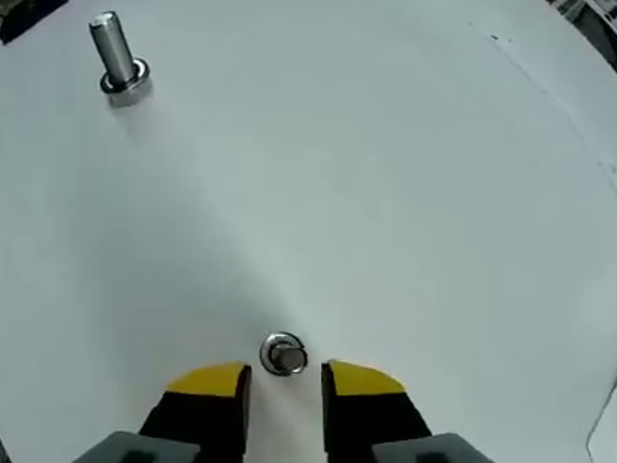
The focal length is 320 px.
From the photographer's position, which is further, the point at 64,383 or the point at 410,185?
the point at 410,185

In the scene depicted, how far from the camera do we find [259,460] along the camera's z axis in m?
0.122

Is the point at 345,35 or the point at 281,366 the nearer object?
the point at 281,366

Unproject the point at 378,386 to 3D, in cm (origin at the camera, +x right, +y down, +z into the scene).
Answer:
(2.4, 4.9, 9.2)

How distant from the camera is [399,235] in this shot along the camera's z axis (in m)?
0.174

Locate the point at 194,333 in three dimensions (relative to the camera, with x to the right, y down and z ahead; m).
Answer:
(-0.054, 0.050, 0.141)

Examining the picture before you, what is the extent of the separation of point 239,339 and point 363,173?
0.382 ft

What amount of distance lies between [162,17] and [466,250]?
0.322 metres

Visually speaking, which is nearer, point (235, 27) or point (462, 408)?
point (462, 408)

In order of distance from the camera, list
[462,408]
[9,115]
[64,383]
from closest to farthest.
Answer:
[64,383]
[462,408]
[9,115]

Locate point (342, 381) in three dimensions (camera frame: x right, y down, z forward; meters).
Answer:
(0.012, 0.049, 0.095)

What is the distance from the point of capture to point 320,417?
0.134m

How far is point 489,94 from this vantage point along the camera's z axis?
240 mm

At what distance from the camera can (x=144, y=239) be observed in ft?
0.501

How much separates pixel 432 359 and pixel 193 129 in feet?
0.639

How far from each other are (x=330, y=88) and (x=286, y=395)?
195 millimetres

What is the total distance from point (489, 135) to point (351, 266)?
167mm

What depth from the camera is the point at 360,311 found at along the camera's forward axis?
156mm

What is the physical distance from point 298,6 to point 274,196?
0.212 metres

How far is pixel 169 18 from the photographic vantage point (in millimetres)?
227

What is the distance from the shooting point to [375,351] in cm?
15.0

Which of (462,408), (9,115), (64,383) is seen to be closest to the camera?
(64,383)

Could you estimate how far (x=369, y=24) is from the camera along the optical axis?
0.823 ft
